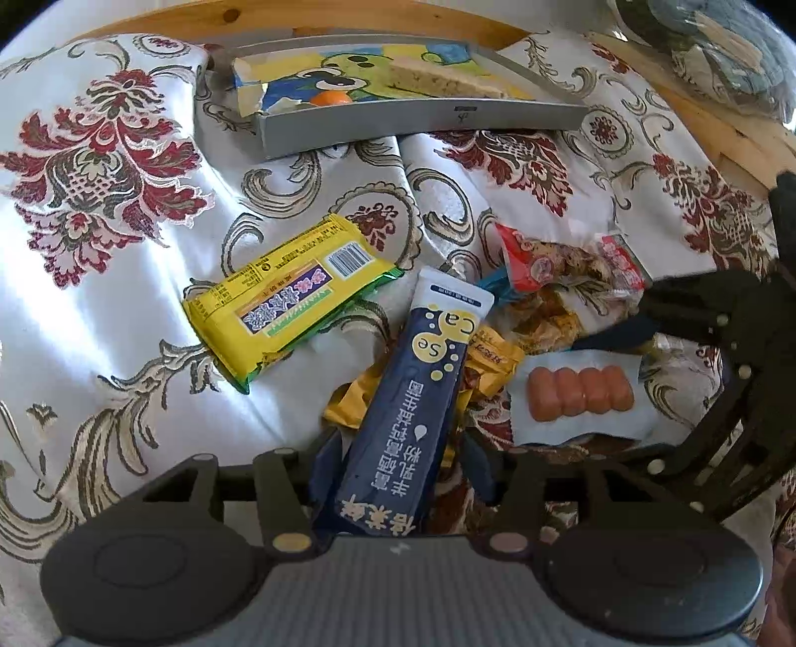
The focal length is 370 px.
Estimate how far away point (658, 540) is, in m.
0.05
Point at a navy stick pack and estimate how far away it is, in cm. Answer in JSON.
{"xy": [406, 392], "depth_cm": 15.7}
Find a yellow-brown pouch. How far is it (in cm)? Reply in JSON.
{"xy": [494, 356], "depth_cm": 20.1}
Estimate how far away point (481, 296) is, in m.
0.20
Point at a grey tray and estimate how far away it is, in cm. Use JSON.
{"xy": [423, 122], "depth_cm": 25.7}
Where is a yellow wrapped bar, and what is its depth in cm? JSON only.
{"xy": [288, 303], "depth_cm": 17.5}
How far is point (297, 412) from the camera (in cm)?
16.2
